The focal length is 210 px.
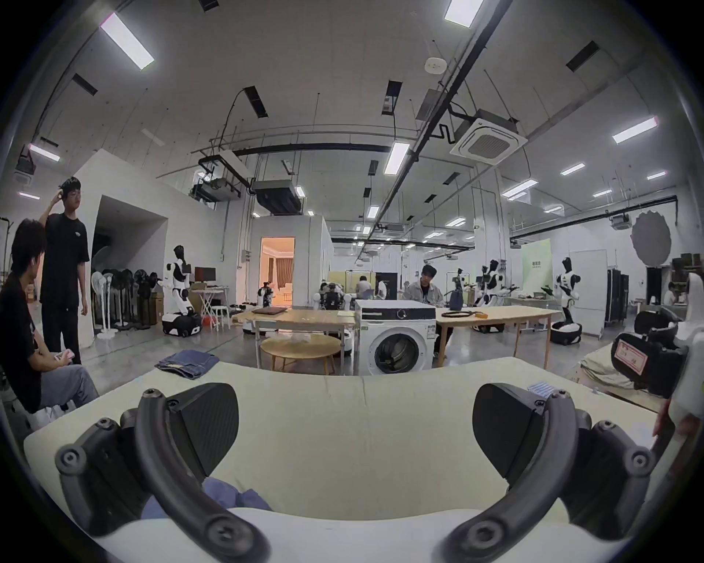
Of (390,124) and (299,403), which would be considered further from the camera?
(390,124)

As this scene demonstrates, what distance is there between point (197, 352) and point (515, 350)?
3.479m

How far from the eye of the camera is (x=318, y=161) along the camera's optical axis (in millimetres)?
6672

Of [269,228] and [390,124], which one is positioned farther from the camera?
[269,228]

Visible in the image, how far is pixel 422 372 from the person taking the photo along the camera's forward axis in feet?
3.234

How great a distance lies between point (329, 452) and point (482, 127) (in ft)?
12.310

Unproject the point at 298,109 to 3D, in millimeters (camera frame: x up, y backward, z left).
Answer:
(4403, -4003, 1365)

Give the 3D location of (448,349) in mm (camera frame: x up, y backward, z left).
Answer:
(-1084, -3009, -1545)

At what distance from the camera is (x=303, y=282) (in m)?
6.415

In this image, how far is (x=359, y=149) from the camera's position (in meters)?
3.820

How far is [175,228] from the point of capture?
3689 millimetres

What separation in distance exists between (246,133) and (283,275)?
4738mm

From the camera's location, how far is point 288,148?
12.062ft

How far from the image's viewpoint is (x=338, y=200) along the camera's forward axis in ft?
30.204

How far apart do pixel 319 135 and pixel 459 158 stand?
4.674 metres

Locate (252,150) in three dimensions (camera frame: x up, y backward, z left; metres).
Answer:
(2.806, -3.562, 2.132)

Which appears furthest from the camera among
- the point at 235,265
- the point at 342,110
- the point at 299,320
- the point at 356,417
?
the point at 235,265

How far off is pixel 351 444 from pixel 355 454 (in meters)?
0.042

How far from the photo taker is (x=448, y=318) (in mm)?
1624

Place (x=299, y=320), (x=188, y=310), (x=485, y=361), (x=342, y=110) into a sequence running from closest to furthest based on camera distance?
(x=485, y=361) < (x=299, y=320) < (x=188, y=310) < (x=342, y=110)

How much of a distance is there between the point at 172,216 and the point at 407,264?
27.411 feet

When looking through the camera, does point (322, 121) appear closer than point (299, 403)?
No

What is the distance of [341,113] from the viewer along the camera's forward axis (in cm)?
426.9
